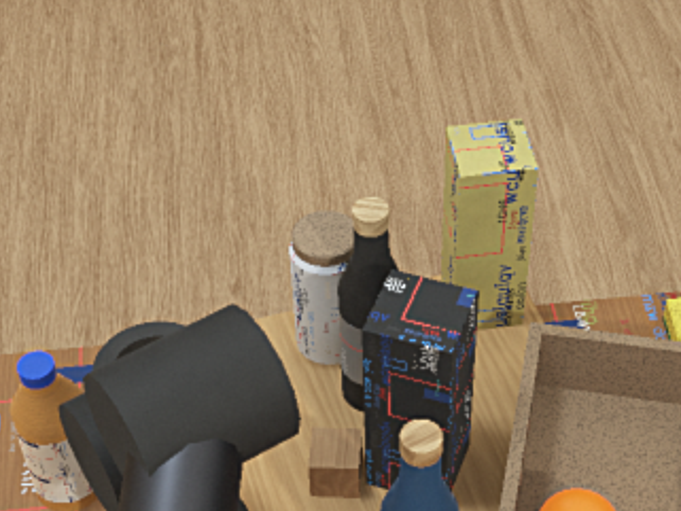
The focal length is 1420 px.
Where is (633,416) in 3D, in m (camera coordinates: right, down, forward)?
(0.268, 0.148, 1.300)

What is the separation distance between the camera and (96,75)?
114.63 inches

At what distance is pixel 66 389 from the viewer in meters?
1.175

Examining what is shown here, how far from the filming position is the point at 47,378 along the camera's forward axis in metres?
1.149

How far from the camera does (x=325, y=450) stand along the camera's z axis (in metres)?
1.232

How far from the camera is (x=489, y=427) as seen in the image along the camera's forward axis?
1300 mm

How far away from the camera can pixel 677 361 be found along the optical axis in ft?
4.162

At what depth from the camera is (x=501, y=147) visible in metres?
1.264

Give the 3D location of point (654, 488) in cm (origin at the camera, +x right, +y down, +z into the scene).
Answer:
(27.6, 20.5, 124.2)

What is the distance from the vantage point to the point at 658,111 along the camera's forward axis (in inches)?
109.43

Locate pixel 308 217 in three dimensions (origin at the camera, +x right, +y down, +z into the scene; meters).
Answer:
(-0.029, -0.034, 1.288)

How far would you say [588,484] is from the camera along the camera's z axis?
1.248m
